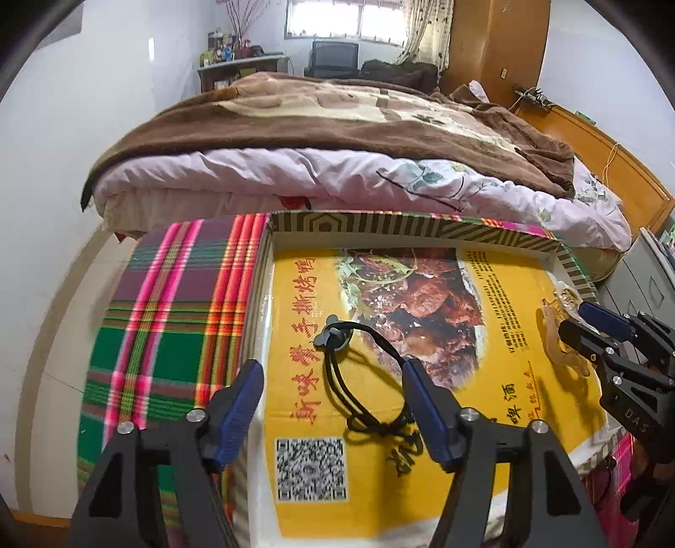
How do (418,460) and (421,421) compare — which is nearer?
(421,421)

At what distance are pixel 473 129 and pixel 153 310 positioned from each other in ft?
4.27

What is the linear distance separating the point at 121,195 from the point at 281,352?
0.58m

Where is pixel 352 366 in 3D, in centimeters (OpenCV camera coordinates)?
(1.1, 4.4, 15.7)

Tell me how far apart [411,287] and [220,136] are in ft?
1.74

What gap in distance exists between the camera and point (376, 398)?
0.14 meters

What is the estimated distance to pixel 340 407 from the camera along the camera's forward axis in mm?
141

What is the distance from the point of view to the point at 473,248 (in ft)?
0.75

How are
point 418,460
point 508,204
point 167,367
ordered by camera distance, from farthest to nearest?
point 508,204, point 167,367, point 418,460

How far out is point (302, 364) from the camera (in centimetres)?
15.6

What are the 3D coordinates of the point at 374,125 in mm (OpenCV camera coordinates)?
(108, -459, 589)

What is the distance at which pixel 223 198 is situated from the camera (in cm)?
47.0

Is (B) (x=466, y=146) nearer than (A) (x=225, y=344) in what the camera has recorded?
No

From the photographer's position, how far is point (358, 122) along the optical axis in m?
0.61

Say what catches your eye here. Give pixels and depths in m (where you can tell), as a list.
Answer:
- black cord bracelet (363, 380)
- shallow box (380, 223): 0.209 m
- plaid cloth (169, 316): 0.171 m
- bed (338, 168): 0.446 m

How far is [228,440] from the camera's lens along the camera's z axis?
7.1 cm

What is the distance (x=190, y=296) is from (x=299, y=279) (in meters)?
0.09

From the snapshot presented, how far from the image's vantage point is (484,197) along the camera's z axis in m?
0.46
